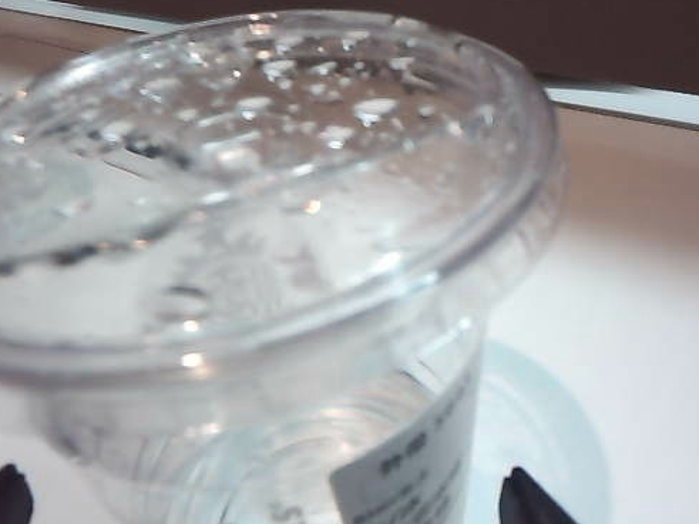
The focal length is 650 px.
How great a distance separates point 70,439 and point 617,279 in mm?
197

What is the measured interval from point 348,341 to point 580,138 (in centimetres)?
17.0

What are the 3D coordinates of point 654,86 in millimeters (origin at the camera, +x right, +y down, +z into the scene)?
(141, -82, 304)

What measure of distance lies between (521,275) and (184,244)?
0.15 m

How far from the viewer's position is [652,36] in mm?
288

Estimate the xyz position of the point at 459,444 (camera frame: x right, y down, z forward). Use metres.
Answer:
(0.031, 0.052, 0.188)

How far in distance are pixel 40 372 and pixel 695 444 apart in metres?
0.21

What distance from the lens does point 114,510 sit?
0.19 m

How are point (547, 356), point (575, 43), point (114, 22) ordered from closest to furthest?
point (547, 356), point (575, 43), point (114, 22)

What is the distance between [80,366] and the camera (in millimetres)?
227

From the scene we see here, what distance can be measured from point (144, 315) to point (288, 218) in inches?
3.12

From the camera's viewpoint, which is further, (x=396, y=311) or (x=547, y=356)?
(x=396, y=311)

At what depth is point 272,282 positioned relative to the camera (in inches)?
10.29

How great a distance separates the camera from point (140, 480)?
0.20 meters

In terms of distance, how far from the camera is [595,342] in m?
0.22

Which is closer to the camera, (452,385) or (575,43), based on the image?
(452,385)

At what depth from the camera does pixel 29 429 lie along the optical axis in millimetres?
215

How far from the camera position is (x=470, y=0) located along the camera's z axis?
12.95 inches

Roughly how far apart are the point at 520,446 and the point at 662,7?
0.664 ft

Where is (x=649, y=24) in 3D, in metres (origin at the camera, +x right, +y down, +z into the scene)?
(0.132, -0.104, 0.286)

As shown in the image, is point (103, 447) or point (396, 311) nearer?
point (103, 447)

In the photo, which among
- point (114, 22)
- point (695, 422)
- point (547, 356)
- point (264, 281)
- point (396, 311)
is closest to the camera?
point (695, 422)

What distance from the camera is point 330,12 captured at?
0.39 m
